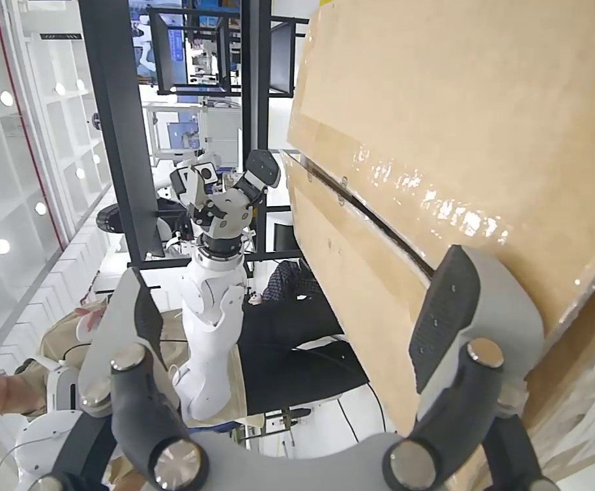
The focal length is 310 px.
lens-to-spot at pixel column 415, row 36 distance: 130 millimetres
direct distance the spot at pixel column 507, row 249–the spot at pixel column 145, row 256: 862 millimetres
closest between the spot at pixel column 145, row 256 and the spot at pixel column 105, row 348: the spot at pixel column 105, row 348
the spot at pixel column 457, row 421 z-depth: 62 millimetres
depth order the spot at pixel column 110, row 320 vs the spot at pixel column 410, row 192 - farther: the spot at pixel column 410, row 192
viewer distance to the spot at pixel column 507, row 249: 90 millimetres
